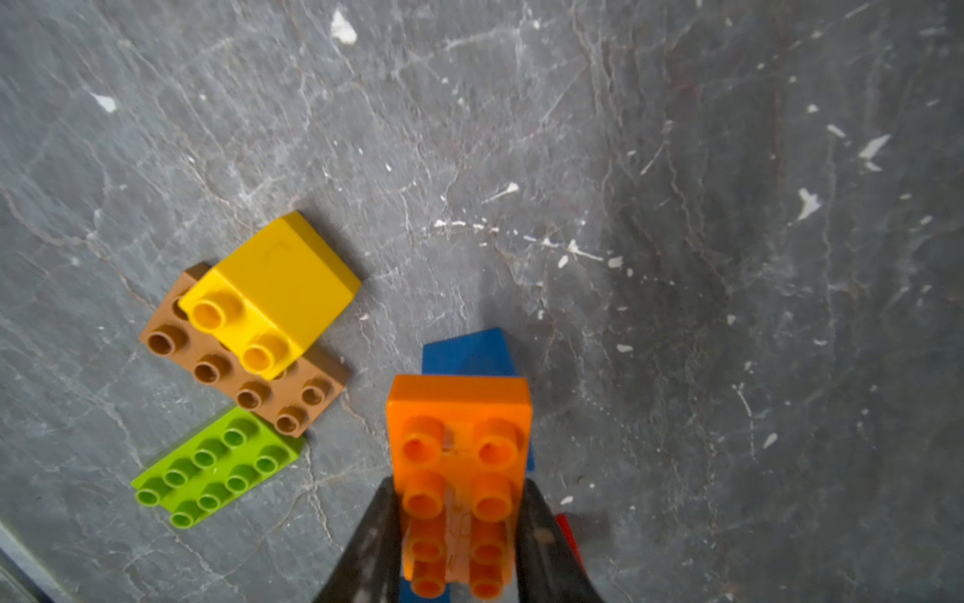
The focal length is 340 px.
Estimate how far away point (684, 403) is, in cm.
15.3
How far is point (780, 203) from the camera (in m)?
0.12
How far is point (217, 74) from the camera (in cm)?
9.6
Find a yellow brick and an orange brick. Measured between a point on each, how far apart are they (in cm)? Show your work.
Yellow brick: pixel (279, 290), depth ≈ 9.6 cm
Orange brick: pixel (460, 421), depth ≈ 7.5 cm
Gap in the image plane ≈ 5.9 cm
Depth gap = 9.6 - 7.5 = 2.1 cm
Distance = √(gap in the image plane² + depth gap²) = √(5.9² + 2.1²) = 6.3 cm
